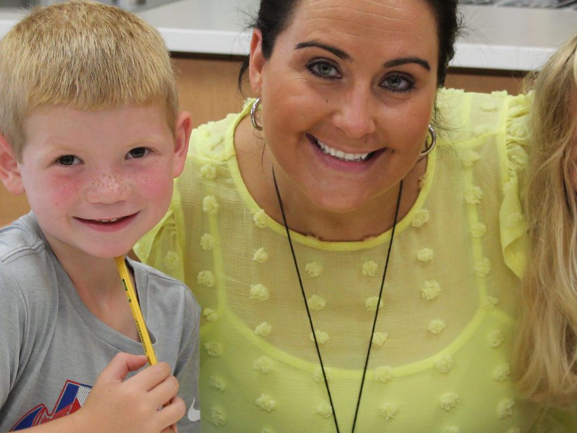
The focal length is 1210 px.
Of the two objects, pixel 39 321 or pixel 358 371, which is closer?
pixel 39 321

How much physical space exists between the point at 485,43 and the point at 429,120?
66 centimetres

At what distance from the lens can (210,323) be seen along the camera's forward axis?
150 cm

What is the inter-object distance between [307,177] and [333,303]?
190 millimetres

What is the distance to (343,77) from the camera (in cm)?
134

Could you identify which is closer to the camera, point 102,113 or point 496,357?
point 102,113

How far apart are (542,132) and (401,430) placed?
40 cm

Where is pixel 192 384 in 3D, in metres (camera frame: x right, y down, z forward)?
(-0.10, 0.18, 1.29)

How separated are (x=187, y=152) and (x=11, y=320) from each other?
0.39 meters

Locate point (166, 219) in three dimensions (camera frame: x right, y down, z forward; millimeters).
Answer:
(-150, 4, 1506)

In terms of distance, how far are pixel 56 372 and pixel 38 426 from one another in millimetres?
91

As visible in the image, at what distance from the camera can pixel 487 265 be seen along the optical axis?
4.95 feet

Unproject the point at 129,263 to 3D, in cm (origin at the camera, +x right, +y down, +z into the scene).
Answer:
(-16, 5, 126)

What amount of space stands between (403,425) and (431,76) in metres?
0.42

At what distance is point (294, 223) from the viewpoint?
59.6 inches

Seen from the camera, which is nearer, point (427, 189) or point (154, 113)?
point (154, 113)

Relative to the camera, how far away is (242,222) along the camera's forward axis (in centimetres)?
152

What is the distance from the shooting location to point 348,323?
4.90ft

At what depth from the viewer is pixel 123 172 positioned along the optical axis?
1106 millimetres

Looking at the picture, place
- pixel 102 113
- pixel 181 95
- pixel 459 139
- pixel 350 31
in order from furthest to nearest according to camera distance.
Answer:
pixel 181 95 → pixel 459 139 → pixel 350 31 → pixel 102 113

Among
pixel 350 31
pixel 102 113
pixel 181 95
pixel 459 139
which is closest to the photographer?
pixel 102 113

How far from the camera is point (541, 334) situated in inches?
56.5

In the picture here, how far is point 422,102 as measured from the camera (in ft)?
4.43
